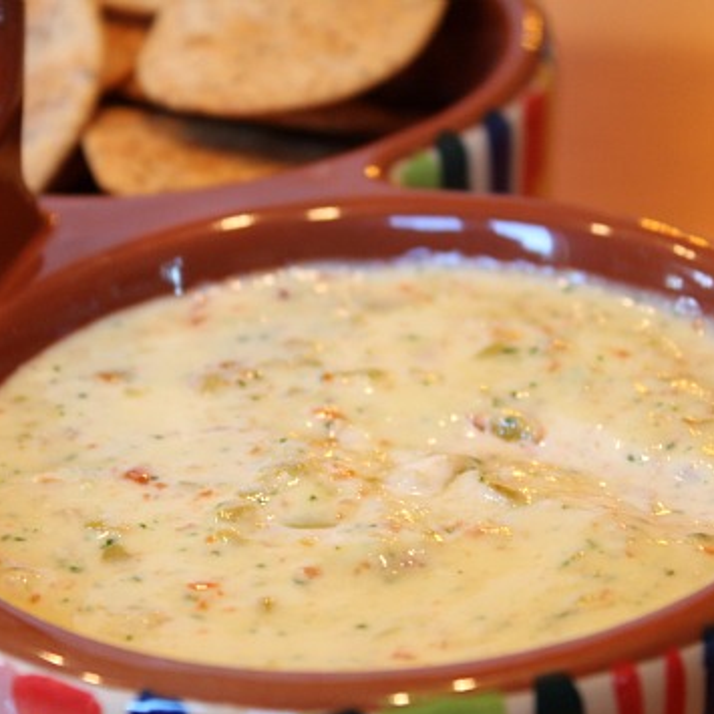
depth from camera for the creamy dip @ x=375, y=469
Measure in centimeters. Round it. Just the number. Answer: 35
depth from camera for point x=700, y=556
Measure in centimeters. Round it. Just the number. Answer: 33
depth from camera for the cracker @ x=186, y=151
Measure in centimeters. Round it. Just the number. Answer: 46
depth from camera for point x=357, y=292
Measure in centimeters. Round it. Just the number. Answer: 40
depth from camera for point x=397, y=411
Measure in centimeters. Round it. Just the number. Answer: 37
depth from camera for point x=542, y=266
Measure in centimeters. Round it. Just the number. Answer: 40
